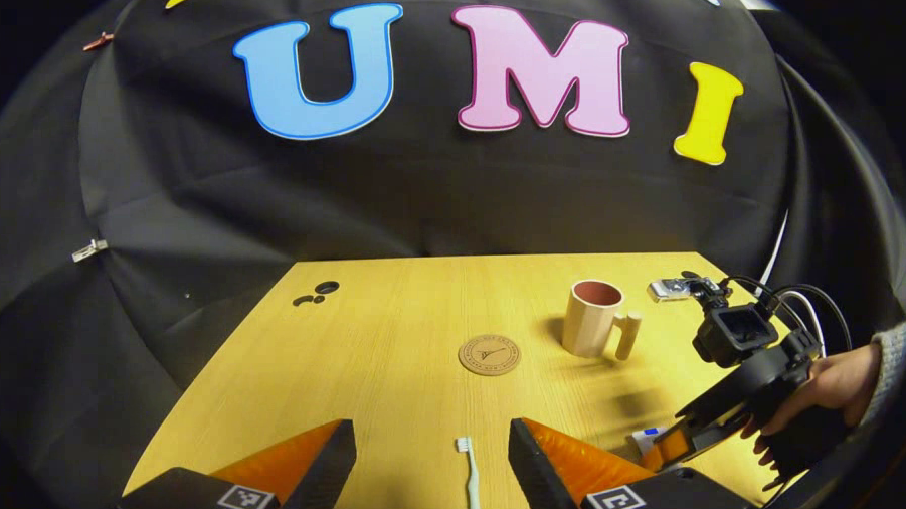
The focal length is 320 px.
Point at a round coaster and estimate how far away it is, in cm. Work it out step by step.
Location: (489, 354)
Edge pixels: (458, 355), (520, 355)
Size in pixels = 520 - 458 = 62 px
Actual size ≈ 9.0 cm
Distance from the camera = focal length * actual size / size in pixels = 320 * 9.0 / 62 = 46.5 cm
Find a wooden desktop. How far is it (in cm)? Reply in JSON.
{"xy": [395, 345], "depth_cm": 47.0}
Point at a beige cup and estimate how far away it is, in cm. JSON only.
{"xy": [593, 318], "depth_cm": 38.6}
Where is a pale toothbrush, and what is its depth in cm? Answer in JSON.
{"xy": [475, 501], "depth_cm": 23.7}
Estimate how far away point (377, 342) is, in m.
0.48
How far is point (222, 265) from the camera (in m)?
0.63
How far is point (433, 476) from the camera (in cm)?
27.1
